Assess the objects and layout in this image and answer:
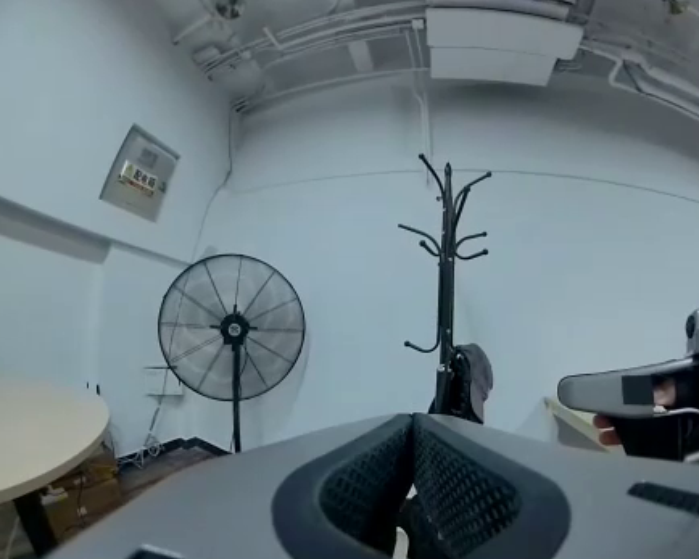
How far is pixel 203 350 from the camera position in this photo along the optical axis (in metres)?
1.293

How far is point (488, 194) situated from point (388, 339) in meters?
1.135

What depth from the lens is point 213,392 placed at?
1.251m

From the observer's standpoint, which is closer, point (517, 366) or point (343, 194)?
point (517, 366)

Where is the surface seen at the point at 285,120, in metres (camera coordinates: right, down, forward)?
(-0.654, -1.490, 2.141)

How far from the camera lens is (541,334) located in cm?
108.3

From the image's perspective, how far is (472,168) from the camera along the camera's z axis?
1.447 m

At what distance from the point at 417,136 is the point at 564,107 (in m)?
1.325

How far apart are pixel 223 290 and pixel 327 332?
65.6 centimetres

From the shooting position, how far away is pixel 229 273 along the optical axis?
4.472ft

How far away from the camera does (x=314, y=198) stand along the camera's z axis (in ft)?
5.903

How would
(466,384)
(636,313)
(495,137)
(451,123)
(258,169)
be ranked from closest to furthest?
1. (466,384)
2. (636,313)
3. (495,137)
4. (451,123)
5. (258,169)

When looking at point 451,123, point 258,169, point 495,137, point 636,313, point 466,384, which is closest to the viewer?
point 466,384

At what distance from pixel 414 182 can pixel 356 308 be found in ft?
3.037

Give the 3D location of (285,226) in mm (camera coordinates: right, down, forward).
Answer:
(-474, -390, 1829)

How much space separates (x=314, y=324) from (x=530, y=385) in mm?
1364

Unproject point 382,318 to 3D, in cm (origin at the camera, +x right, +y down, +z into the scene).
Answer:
(19.2, 23.1, 143.4)

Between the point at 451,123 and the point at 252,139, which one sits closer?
the point at 451,123

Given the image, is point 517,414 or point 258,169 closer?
point 517,414

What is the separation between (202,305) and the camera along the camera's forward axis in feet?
4.337

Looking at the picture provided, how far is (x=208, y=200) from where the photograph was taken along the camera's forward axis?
207.8 centimetres

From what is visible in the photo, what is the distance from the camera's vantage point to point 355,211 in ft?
5.446

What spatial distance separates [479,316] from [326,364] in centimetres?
97.4
